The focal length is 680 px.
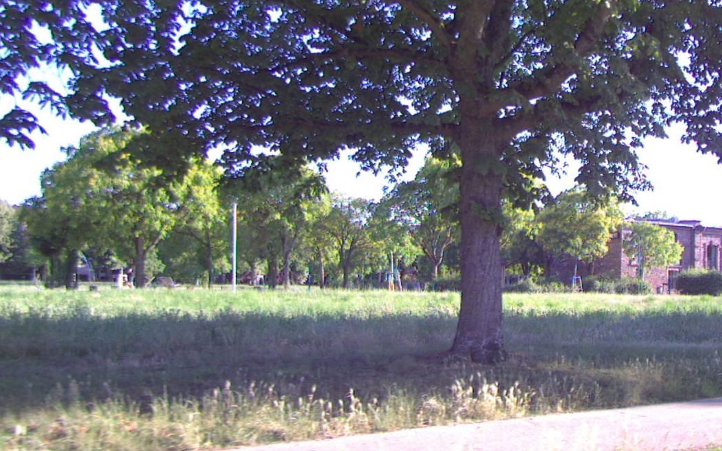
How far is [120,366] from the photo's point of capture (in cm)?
718

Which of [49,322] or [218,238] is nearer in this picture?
[49,322]

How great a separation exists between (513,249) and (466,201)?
60100 millimetres

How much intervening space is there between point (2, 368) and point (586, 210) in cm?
4995

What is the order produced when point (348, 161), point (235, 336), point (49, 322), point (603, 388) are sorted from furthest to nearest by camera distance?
point (348, 161) → point (49, 322) → point (235, 336) → point (603, 388)

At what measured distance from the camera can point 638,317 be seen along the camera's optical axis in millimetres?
15793

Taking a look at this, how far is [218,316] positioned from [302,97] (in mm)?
4144

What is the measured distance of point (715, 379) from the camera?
7735 millimetres

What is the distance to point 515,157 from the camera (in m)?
10.1

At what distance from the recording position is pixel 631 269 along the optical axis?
49.5m

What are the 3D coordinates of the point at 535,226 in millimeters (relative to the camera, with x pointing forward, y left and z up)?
(55385, -14642, -3)

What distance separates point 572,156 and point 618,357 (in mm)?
2558

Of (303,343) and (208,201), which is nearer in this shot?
(303,343)

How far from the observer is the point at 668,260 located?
197 feet

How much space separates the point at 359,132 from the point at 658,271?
55.2m

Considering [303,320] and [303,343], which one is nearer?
[303,343]

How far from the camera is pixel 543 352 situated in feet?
27.5

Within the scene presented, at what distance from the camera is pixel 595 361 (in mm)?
7929

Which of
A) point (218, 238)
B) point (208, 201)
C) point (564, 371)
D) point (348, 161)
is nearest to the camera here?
point (564, 371)

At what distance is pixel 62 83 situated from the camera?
29.9 feet

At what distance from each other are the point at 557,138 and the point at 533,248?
53501 mm

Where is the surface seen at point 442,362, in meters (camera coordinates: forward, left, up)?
(7.64, -0.94, -1.51)

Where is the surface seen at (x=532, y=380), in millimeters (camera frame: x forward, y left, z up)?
(7118, -1871, -1629)
